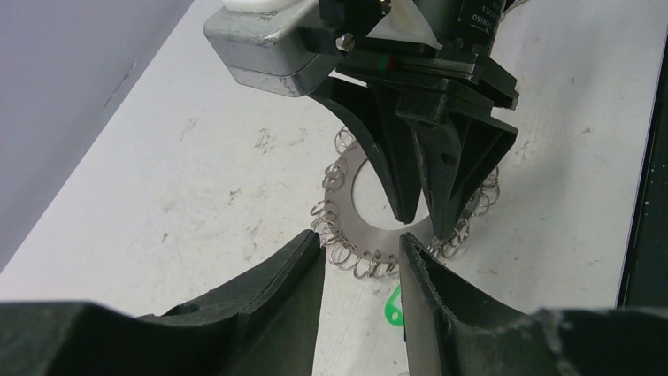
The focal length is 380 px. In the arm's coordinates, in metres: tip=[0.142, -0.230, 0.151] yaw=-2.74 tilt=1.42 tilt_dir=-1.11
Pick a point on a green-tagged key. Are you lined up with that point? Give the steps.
Green-tagged key: at (390, 307)
Spot straight below the gripper: (443, 315)
Error right in the image ≈ -0.039 m
Error up in the image ≈ 0.009 m
Image right, in the arm's axes = (cos(yaw), sin(yaw)) = (cos(-2.74), sin(-2.74)) = (-0.920, -0.391)
Image up, in the arm's axes = (-sin(yaw), cos(yaw)) = (0.391, -0.920)
Move = error right * image right + error up * image up = -0.039 * (-0.920, -0.391) + 0.009 * (0.391, -0.920) = (0.039, 0.007) m
New position = tip + move = (0.142, -0.230) + (0.039, 0.007) = (0.181, -0.223) m
Distance to move = sqrt(0.039^2 + 0.007^2) = 0.040 m
Lined up (within 0.02 m)? 0.040 >= 0.02, so no
